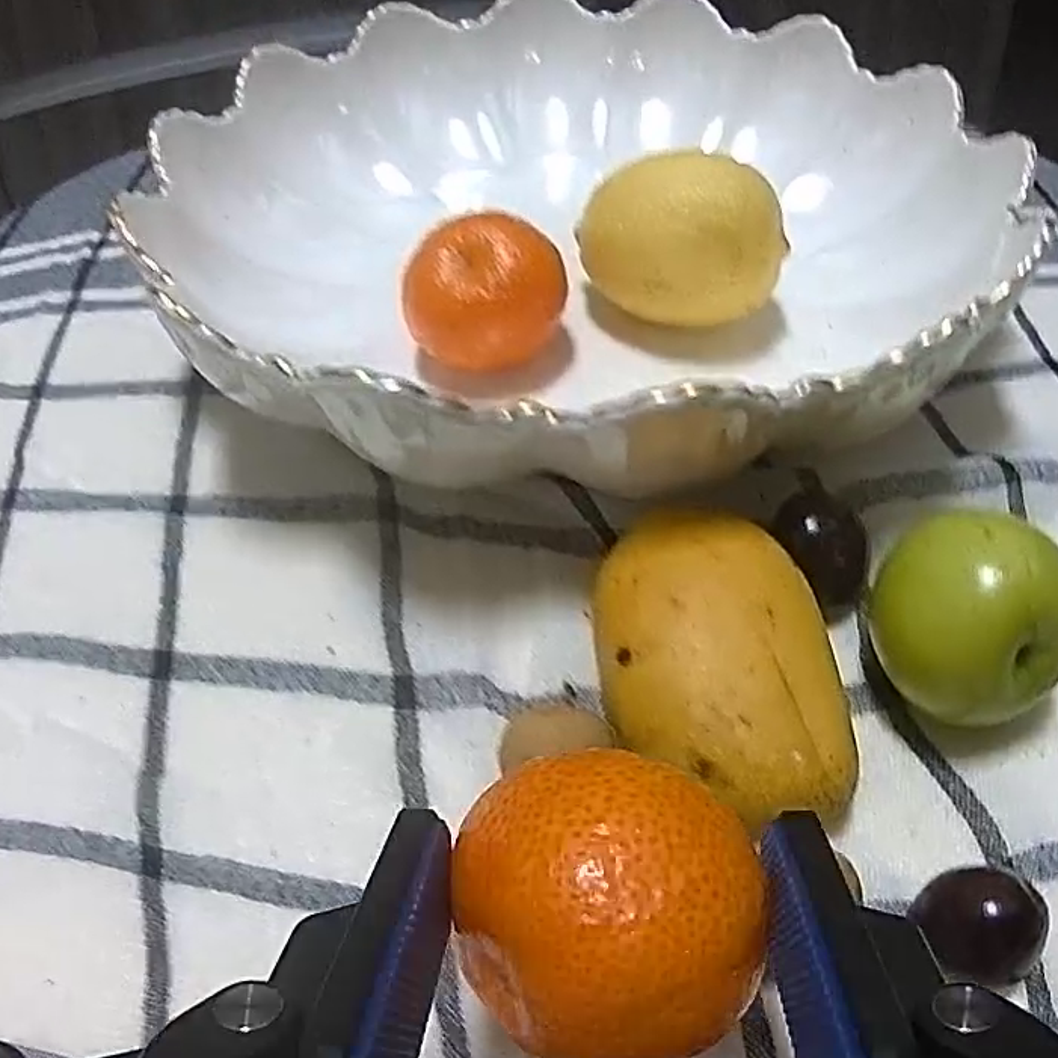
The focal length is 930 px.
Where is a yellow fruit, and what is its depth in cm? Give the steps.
Position in the image: (720, 679)
Endpoints: (602, 693), (828, 645)
Apparent size = √((828 − 602)² + (693 − 645)²) = 231 px
Real size ≈ 4.6 cm
Depth = focal length × real size ÷ apparent size = 930 × 4.6 ÷ 231 = 18.5 cm
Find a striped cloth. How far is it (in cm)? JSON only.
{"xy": [100, 679], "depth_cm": 20.2}
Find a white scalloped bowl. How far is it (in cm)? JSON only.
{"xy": [276, 224], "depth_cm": 28.9}
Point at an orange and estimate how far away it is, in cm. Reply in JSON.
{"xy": [602, 883], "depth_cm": 10.3}
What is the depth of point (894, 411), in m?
0.217
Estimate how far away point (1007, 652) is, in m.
0.179
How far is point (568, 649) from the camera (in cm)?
21.4
